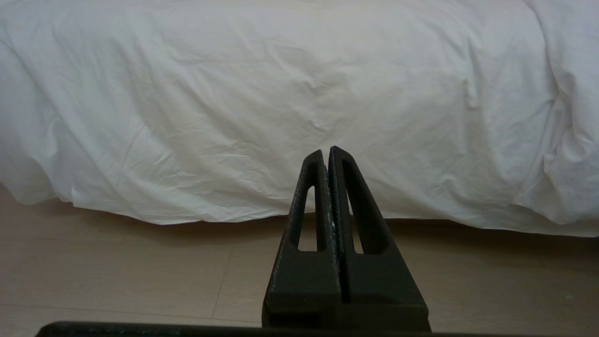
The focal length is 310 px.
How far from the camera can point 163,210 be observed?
0.676 meters

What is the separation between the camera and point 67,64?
588 millimetres

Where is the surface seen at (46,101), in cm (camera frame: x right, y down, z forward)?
(-52.7, -14.6, 63.1)

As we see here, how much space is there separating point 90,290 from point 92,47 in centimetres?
58.7

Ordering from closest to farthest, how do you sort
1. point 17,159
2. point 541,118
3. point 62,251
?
point 541,118 → point 17,159 → point 62,251

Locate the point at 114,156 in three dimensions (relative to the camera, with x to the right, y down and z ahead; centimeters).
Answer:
(-37.8, -3.1, 62.1)

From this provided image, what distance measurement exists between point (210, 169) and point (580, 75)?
0.672 m

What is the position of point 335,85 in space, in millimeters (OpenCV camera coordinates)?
(65, -157, 560)

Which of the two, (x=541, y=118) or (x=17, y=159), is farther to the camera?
(x=17, y=159)

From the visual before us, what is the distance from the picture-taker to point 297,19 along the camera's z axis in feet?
1.887

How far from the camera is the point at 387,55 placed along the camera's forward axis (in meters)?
0.552

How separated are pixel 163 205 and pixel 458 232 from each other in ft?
2.612

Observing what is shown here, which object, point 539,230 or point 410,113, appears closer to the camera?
point 410,113

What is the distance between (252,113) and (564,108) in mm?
540

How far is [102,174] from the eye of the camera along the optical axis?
63.2cm

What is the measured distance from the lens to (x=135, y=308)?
0.736m

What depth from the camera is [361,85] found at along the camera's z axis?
0.556 meters

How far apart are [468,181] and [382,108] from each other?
233 millimetres

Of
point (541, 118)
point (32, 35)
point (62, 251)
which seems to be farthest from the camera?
point (62, 251)

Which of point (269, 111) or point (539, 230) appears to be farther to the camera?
point (539, 230)

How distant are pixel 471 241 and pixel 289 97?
2.200 ft

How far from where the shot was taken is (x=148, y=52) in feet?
1.869

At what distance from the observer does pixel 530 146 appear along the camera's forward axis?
1.815 ft
